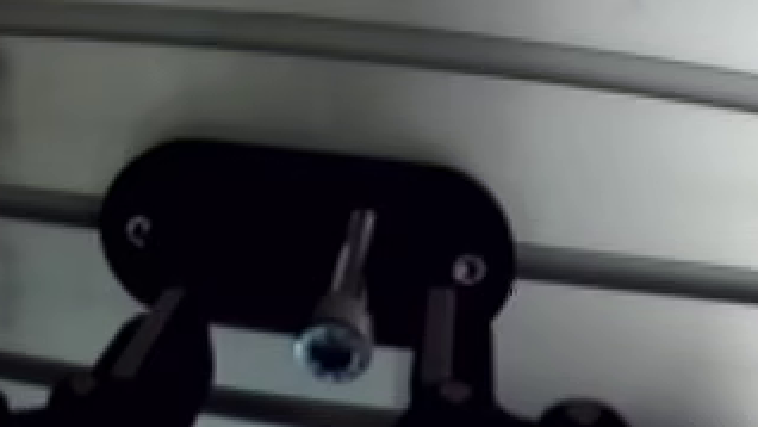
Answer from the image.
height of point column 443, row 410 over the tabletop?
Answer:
100 millimeters
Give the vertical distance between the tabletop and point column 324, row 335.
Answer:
54 millimeters
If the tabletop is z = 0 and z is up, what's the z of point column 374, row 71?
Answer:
0 millimeters
